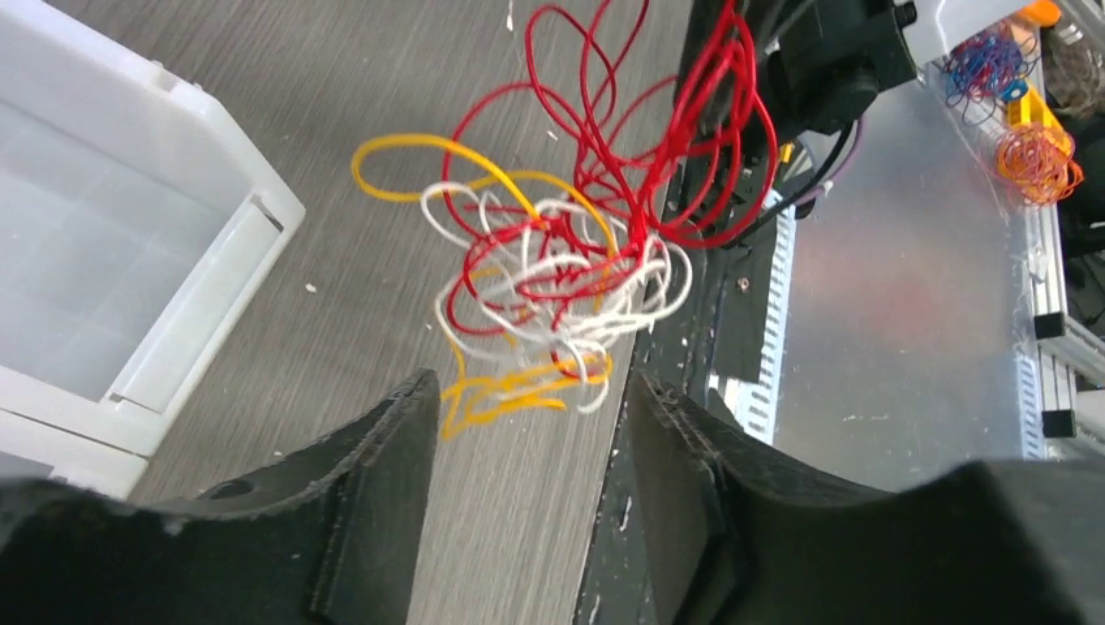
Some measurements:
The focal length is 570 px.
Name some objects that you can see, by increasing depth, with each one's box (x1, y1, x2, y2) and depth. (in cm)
white plastic bin: [0, 410, 147, 499], 17.3 cm
white plastic bin: [0, 0, 304, 460], 25.1 cm
orange wire bundle: [996, 124, 1084, 206], 65.7 cm

